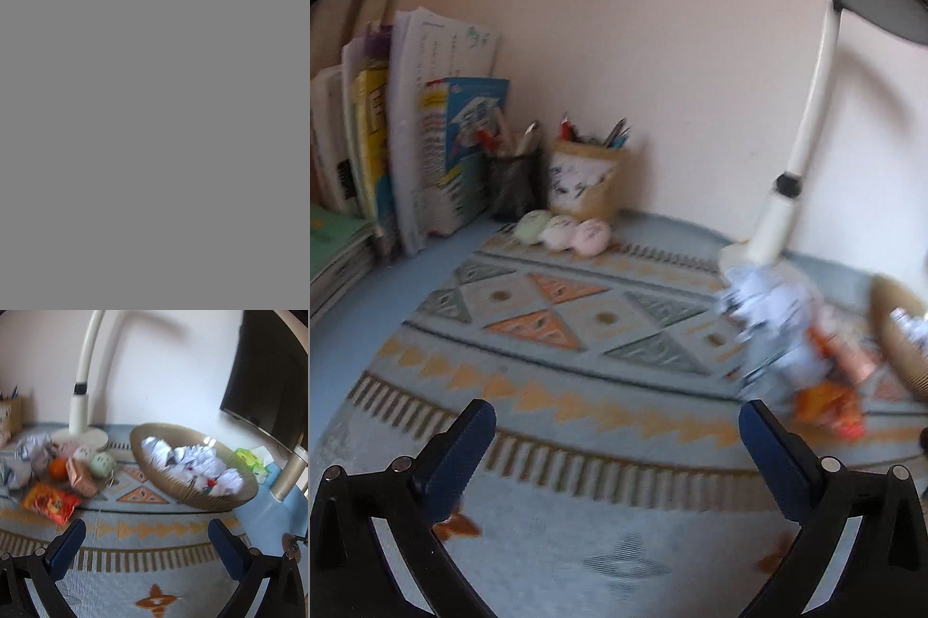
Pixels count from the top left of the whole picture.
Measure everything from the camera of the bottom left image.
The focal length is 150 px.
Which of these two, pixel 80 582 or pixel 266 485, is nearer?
pixel 80 582

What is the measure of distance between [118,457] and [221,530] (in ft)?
0.87

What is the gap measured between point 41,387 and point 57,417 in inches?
4.71

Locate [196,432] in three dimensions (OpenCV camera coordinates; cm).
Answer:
(11.5, -8.7, 37.8)

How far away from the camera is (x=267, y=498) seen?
346 millimetres

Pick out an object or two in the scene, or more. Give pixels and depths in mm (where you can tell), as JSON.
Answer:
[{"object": "white desk lamp", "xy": [79, 404], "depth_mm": 290}, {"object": "monitor", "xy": [279, 381]}, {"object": "woven brown bowl", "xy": [182, 492], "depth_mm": 173}, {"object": "red snack bag", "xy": [49, 502], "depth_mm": 142}, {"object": "green plush", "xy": [102, 465], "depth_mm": 228}, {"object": "pink box", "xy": [79, 479], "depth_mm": 173}]

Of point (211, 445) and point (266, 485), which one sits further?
point (266, 485)

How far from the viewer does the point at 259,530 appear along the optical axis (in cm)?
22.4

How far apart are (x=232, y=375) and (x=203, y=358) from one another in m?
0.11

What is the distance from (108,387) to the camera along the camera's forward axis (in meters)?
0.35

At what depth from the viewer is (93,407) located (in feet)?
1.23

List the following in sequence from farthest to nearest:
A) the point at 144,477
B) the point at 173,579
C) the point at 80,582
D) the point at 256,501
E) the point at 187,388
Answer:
1. the point at 187,388
2. the point at 256,501
3. the point at 144,477
4. the point at 173,579
5. the point at 80,582

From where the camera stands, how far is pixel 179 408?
1.389 feet

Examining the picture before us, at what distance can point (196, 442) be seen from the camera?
38.0 centimetres

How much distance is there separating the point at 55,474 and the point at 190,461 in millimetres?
254

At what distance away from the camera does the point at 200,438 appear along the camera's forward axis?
37.7 centimetres

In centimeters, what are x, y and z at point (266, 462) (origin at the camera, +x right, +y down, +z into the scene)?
(38.6, -1.6, 38.8)

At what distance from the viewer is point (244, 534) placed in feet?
0.68
